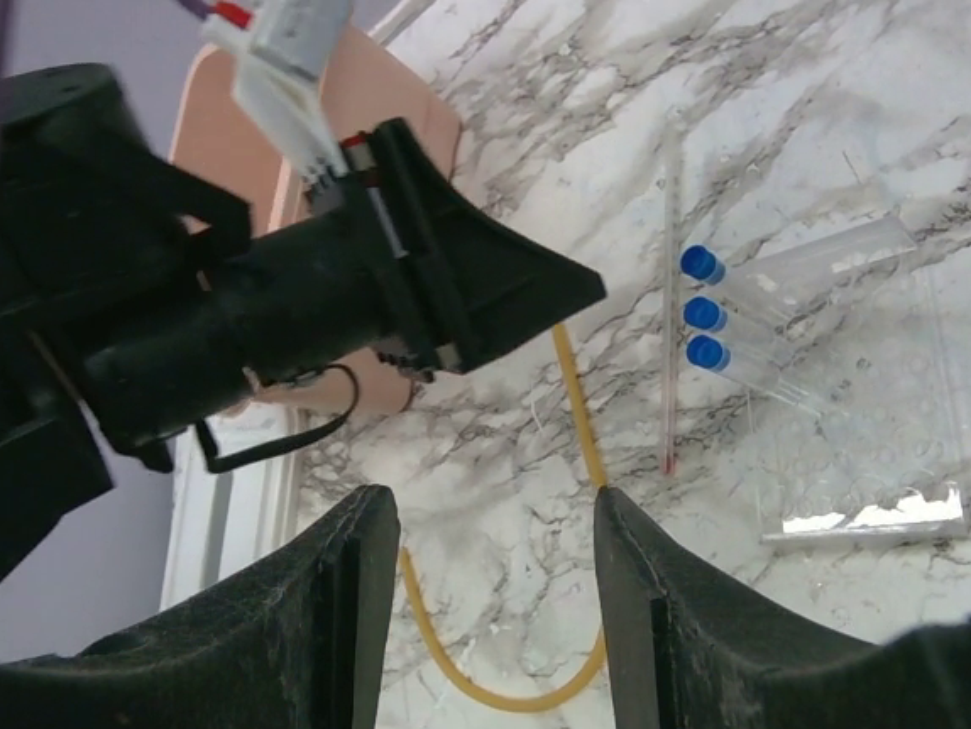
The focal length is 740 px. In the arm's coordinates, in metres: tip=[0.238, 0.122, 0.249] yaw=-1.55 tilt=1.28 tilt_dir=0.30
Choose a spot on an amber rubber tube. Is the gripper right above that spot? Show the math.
Amber rubber tube: at (506, 702)
Going straight down, the gripper lands at: (881, 568)
Gap right in the picture ≈ -0.223 m
Gap up in the picture ≈ -0.065 m
Picture right, in the arm's axes = (cos(yaw), sin(yaw)) = (cos(-1.55), sin(-1.55)) = (0.021, -1.000)
Picture up, in the arm's axes = (-sin(yaw), cos(yaw)) = (1.000, 0.021)
Move = gap right × picture right + gap up × picture up = -0.223 × (0.021, -1.000) + (-0.065) × (1.000, 0.021) = (-0.070, 0.222) m
Target = tip + move = (0.238, 0.122) + (-0.070, 0.222) = (0.168, 0.344) m
Distance to move = √((-0.070)² + 0.222²) = 0.233 m
Lined up (within 0.02 m)? 0.233 ≥ 0.02, so no
